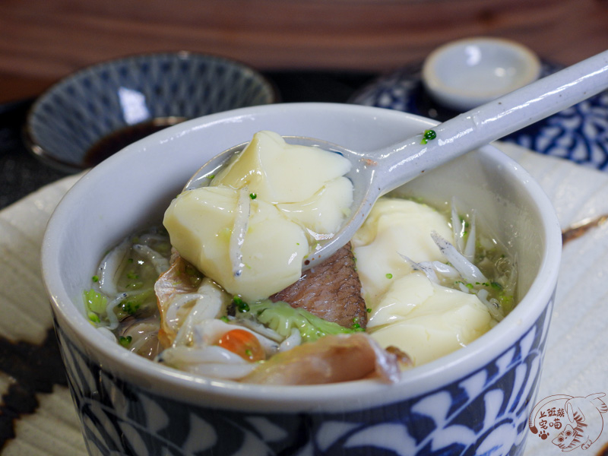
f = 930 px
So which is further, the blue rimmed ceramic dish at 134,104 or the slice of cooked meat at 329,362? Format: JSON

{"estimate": "blue rimmed ceramic dish"}

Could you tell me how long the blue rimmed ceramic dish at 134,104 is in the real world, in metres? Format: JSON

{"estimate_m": 0.090}

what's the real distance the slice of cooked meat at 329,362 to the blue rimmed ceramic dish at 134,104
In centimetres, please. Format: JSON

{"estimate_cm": 22.8}

